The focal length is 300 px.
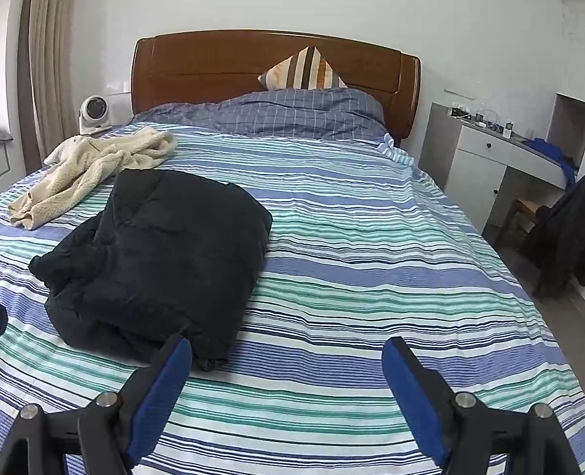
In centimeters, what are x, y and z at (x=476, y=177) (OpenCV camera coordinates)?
(108.7, -36.8, 149.9)

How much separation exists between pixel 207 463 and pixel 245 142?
45.94 inches

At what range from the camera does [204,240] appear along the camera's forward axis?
353mm

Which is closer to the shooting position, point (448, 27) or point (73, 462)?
point (73, 462)

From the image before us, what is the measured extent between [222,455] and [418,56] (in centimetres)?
209.7

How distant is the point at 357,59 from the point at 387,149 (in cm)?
68.8

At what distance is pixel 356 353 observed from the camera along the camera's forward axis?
366mm

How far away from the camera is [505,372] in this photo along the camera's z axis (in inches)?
13.33

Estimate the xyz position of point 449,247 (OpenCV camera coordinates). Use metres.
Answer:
(0.359, 0.019, 0.616)

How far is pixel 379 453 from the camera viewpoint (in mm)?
242

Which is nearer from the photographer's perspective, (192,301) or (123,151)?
(192,301)

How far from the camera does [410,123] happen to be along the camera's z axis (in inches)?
66.79

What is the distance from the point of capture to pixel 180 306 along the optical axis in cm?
27.4

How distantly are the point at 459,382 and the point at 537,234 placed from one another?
1553mm

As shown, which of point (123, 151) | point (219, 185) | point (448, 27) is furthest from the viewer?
point (448, 27)

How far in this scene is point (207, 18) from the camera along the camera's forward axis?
146.6 cm

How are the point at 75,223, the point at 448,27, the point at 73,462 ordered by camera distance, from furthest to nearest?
the point at 448,27 > the point at 75,223 > the point at 73,462

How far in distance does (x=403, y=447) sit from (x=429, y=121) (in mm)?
2015

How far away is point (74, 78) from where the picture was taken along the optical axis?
164.3cm

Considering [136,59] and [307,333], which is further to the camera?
[136,59]

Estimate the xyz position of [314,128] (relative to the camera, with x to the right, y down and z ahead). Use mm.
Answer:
(104, -523, 1364)

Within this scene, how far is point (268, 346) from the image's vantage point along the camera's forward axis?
14.09 inches

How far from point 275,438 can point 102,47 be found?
8.186ft
